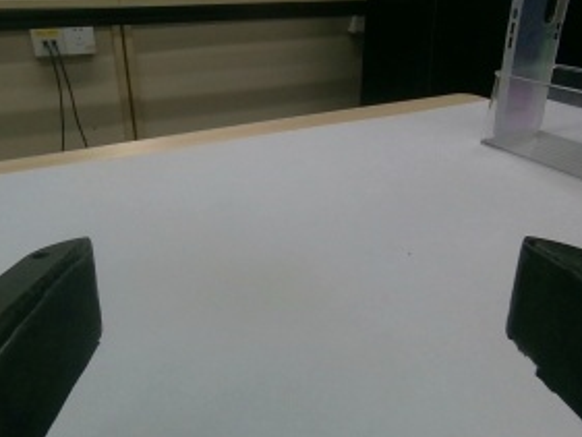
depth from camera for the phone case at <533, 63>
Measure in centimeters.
about 46.6 cm
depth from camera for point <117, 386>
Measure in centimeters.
about 19.6 cm
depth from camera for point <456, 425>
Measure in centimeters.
about 19.2 cm
